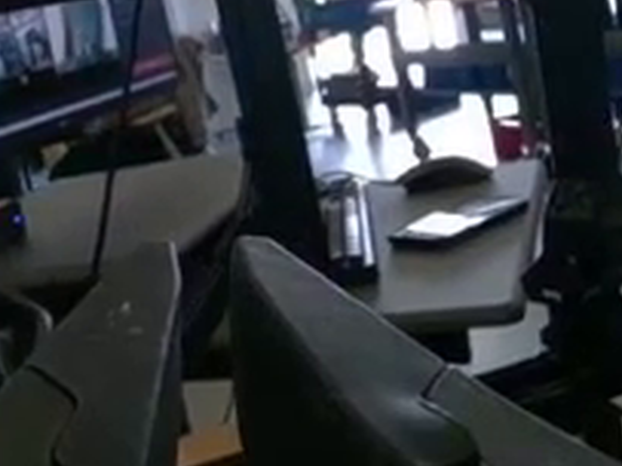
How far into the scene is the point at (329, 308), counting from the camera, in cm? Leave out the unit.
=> 8.9
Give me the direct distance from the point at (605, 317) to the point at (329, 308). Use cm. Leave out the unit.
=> 83.2
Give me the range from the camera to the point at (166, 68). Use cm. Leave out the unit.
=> 157.0
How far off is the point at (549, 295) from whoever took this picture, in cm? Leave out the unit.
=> 90.4
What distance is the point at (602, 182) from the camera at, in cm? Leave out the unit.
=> 85.7
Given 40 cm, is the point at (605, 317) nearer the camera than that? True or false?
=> false
